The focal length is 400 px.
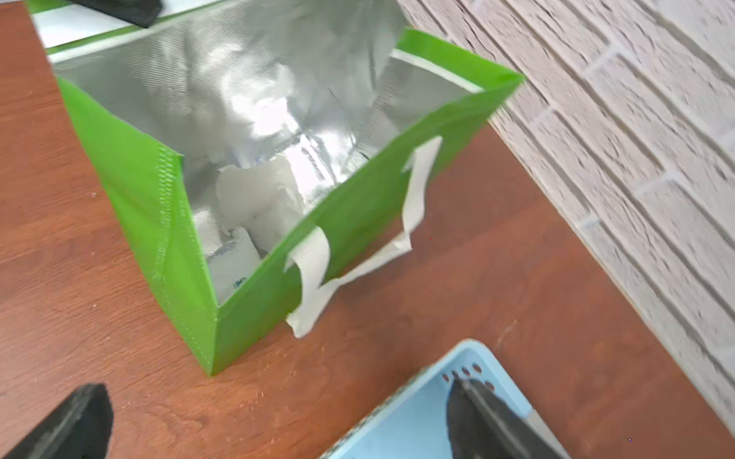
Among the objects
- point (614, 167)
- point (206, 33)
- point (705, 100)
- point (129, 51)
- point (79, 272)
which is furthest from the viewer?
point (614, 167)

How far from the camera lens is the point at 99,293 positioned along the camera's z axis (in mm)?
337

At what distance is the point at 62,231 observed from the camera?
0.34 m

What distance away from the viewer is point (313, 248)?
0.22 metres

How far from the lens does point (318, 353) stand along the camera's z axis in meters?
0.40

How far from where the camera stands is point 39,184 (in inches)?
13.62

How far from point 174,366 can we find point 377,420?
0.18 m

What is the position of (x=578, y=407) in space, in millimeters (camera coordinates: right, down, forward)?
(204, 164, 487)

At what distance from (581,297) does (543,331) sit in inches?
2.92

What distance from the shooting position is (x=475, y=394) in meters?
0.10

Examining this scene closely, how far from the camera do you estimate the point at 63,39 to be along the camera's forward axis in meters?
0.17

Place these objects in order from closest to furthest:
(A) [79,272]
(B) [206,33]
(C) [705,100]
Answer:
(B) [206,33], (A) [79,272], (C) [705,100]

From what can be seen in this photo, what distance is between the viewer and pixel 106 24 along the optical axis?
0.18 meters

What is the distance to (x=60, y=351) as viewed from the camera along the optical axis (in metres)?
0.31

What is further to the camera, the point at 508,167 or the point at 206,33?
the point at 508,167

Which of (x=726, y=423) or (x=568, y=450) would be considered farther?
(x=726, y=423)

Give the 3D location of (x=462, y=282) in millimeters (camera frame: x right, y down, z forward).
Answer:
(99, 52, 491)

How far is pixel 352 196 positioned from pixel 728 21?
0.40 meters

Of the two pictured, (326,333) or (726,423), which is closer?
(326,333)

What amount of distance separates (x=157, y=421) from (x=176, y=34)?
11.46 inches

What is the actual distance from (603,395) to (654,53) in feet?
1.10

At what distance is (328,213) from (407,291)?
25.0 centimetres

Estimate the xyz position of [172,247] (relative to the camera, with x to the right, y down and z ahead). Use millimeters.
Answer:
(-111, 10, 210)
